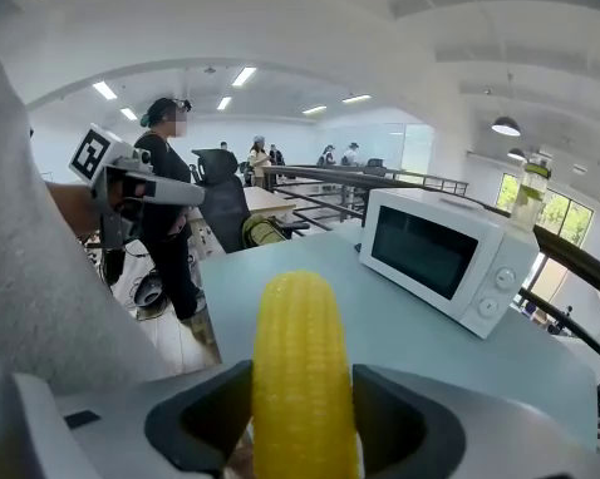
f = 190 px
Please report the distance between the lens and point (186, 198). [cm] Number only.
22.6
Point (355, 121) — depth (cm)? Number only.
516.2
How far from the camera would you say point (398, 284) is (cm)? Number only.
51.9
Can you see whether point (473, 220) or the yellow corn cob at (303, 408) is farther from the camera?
point (473, 220)
